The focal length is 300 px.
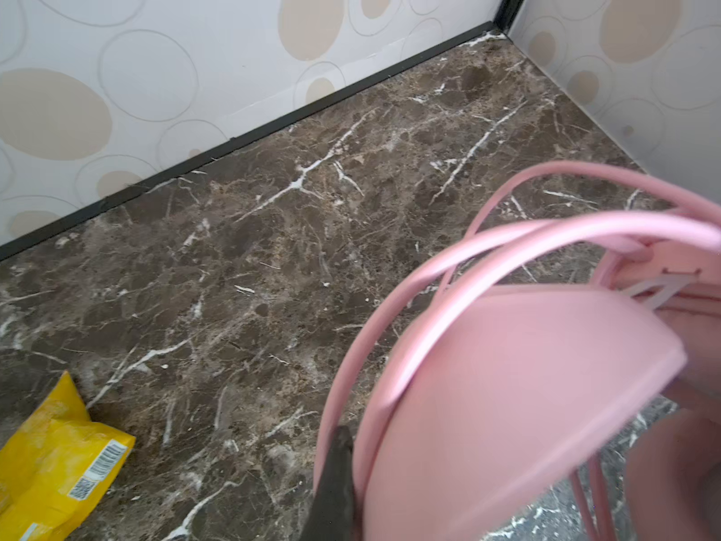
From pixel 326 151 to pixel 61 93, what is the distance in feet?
1.000

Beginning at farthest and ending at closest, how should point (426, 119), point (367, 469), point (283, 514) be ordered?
point (426, 119) → point (283, 514) → point (367, 469)

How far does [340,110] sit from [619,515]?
611 millimetres

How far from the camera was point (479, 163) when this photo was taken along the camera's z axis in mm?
478

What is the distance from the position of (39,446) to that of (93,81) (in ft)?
1.149

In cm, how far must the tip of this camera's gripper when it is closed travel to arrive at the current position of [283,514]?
29.7

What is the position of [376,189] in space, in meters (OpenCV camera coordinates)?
(0.024, -0.113, 0.449)

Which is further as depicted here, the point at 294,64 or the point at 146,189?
the point at 294,64

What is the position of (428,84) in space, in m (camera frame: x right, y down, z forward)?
(0.119, -0.302, 0.525)

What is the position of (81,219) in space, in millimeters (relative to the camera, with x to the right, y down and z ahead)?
(-382, -66, 412)

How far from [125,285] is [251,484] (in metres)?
0.270

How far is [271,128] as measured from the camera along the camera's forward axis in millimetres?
487

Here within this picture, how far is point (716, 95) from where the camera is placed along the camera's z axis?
444 millimetres

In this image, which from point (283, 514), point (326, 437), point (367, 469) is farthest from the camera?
point (283, 514)

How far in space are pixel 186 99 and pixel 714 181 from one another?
2.665 feet

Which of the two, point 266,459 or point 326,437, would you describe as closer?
point 326,437

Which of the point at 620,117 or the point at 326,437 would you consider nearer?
the point at 326,437

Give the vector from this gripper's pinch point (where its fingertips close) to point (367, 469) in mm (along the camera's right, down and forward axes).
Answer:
(3, -9, -27)

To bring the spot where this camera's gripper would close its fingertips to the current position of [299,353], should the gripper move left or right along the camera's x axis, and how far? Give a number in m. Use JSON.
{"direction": "left", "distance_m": 0.072}

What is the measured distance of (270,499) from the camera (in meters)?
0.317

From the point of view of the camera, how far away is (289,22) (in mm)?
406

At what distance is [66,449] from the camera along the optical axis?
0.270m

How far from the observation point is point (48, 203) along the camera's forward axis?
39.8 centimetres

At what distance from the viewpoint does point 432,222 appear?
1.436 feet

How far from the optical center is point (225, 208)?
420mm

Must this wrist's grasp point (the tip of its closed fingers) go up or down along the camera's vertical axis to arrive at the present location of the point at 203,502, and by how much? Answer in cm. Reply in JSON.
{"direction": "down", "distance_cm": 17.3}

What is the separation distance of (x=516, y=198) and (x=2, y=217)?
69.6 cm
